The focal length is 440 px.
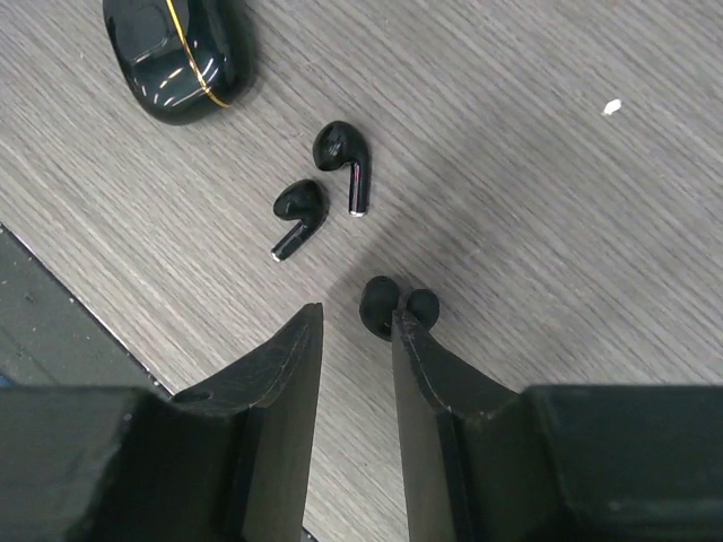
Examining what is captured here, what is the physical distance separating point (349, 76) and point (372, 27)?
0.017 meters

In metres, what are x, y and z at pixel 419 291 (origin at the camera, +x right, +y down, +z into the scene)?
(0.019, 0.007, 0.151)

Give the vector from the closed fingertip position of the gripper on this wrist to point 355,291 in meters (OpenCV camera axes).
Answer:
(0.000, -0.010, 0.011)

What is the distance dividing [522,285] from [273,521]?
10.5 centimetres

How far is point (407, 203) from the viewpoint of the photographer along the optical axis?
15.1cm

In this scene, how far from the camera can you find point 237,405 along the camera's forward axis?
69 millimetres

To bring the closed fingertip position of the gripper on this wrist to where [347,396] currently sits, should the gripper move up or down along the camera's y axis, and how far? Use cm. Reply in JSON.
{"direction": "down", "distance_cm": 3.0}

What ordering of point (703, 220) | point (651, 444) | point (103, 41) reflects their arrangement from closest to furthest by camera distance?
point (651, 444), point (703, 220), point (103, 41)

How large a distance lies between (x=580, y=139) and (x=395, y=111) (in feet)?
0.192

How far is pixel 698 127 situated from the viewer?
12.8cm

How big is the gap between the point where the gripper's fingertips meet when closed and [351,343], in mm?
17

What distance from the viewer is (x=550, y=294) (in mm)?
145

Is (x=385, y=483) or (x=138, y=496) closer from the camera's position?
(x=138, y=496)

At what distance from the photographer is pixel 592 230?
13.9 cm

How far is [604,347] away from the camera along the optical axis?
0.144m

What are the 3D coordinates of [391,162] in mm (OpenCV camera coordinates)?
(10, -37, 150)

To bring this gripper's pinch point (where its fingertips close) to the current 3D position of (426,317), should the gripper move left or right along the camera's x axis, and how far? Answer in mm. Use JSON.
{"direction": "right", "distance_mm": 24}

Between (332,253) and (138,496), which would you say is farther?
(332,253)

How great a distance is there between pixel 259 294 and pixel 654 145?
0.461 ft

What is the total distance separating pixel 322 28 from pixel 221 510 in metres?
0.145

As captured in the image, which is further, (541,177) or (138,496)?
(541,177)

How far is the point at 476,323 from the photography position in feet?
0.499

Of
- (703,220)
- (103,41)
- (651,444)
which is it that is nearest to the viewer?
(651,444)

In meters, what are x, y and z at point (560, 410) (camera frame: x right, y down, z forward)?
(0.015, 0.011, 0.033)

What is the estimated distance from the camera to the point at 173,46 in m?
0.136

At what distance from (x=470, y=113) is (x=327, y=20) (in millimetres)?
57

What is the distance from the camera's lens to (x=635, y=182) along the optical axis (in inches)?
5.28
